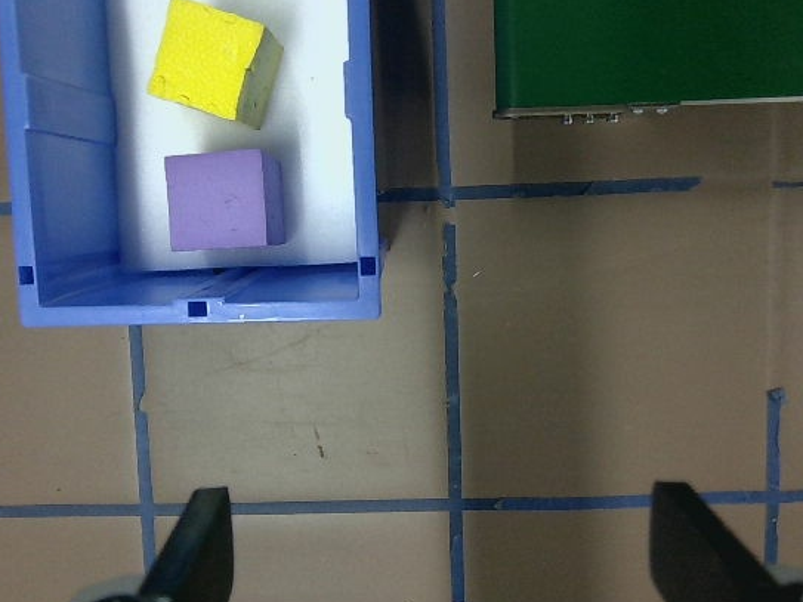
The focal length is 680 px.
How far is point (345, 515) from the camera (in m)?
0.533
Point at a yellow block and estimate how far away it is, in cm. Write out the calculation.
Location: (212, 61)
Edges: (160, 44), (274, 80)
Span in pixels = √((274 - 160)² + (80 - 44)²) = 120 px
Actual span ≈ 7.7 cm
Distance from the camera = focal length · actual span / span in pixels = 680 · 7.7 / 120 = 43.6 cm
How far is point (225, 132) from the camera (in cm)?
47.6
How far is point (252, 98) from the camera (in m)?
0.434
